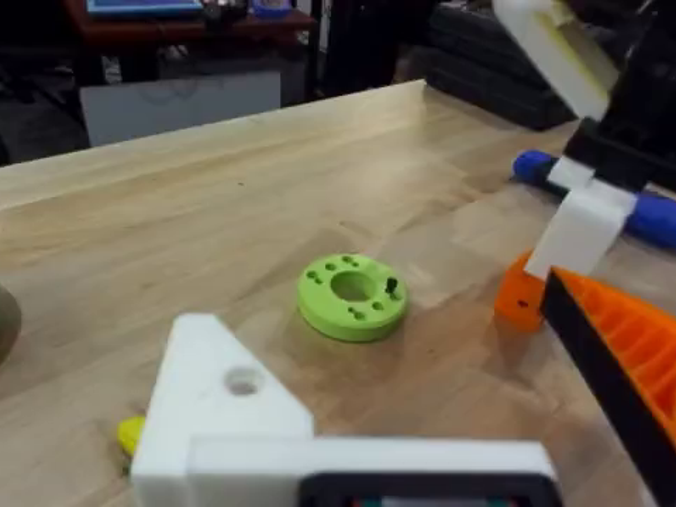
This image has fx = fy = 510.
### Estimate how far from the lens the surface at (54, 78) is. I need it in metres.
Depth: 2.505 m.

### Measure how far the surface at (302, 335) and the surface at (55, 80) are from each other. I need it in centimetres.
Straight line: 269.6 cm.

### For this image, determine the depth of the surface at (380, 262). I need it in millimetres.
The camera is 478 mm from the surface at (380, 262).

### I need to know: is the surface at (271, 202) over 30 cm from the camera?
yes

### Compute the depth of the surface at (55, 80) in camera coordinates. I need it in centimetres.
250.8 cm from the camera.

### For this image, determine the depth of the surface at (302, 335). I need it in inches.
Approximately 15.5 in.

